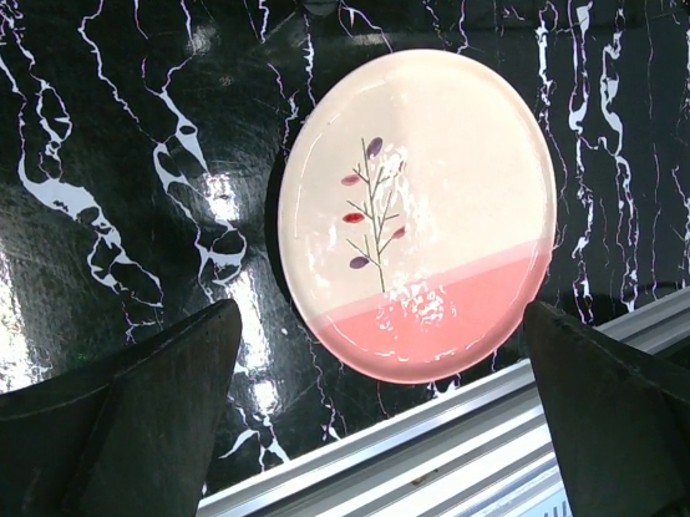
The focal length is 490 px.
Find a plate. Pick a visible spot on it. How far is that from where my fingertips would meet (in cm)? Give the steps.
Where the fingertips would meet: at (385, 311), depth ≈ 14.9 cm
Plate: at (419, 191), depth ≈ 30.6 cm
Forward = object depth - fingertip depth = 30.6 - 14.9 = 15.7 cm
Right of the fingertips ≈ 1.9 cm
Down from the fingertips ≈ -5.5 cm
Total distance = sqrt(forward^2 + right^2 + down^2) = sqrt(15.7^2 + 1.9^2 + (-5.5)^2) = 16.7 cm
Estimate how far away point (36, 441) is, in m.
0.062
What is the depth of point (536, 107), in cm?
35.7
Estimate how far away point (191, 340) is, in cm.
11.0
